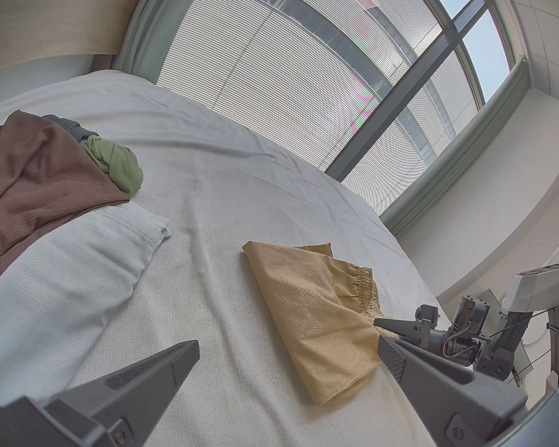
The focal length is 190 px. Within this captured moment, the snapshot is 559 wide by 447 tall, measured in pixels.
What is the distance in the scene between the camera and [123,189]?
22.6cm

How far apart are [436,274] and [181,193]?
2139 millimetres

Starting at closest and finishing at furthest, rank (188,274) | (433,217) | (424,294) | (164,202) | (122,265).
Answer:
(122,265) → (188,274) → (164,202) → (424,294) → (433,217)

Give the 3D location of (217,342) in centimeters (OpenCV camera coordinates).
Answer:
(-6.7, 12.6, 17.6)

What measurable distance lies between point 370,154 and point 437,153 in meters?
0.764

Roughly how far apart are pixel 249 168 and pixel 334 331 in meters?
0.481

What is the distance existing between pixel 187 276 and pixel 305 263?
0.575 ft

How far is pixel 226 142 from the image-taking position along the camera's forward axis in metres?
0.624

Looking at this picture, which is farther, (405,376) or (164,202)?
(164,202)

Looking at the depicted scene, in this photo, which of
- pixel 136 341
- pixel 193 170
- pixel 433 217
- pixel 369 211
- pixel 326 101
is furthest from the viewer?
pixel 433 217

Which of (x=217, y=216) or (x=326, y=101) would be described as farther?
(x=326, y=101)

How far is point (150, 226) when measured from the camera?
206mm

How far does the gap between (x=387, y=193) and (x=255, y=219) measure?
168.1 centimetres

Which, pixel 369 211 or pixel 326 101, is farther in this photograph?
pixel 369 211

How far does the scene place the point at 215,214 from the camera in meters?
0.328

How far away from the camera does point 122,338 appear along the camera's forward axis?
12.6 cm

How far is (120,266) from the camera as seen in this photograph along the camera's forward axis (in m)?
0.154

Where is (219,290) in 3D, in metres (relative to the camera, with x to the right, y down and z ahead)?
(-0.076, 0.082, 0.226)

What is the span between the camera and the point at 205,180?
1.262 feet

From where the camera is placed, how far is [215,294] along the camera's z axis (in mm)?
218

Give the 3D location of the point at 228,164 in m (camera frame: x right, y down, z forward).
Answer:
(-0.135, -0.160, 0.503)

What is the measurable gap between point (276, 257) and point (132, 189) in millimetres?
235

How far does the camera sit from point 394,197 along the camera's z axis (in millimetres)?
1705
